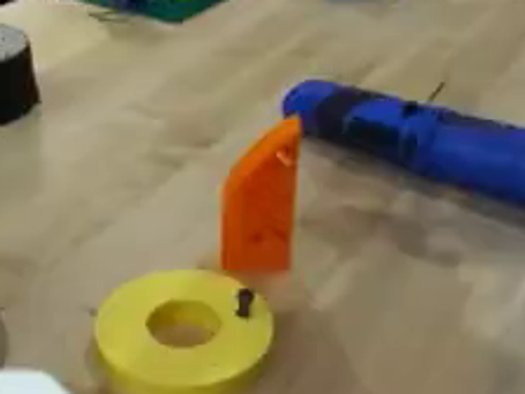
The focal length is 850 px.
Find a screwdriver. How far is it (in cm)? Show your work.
Position in the image: (474, 153)
Edges: (442, 182), (462, 115)
Size in pixels = √((462 − 442)² + (182 − 115)²) = 70 px
Physical size ≈ 4.4 cm
Distance from the camera = focal length × physical size / size in pixels = 850 × 4.4 / 70 = 53.4 cm
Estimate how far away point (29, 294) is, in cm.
46.5
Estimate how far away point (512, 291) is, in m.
0.471
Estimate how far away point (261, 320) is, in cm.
42.4
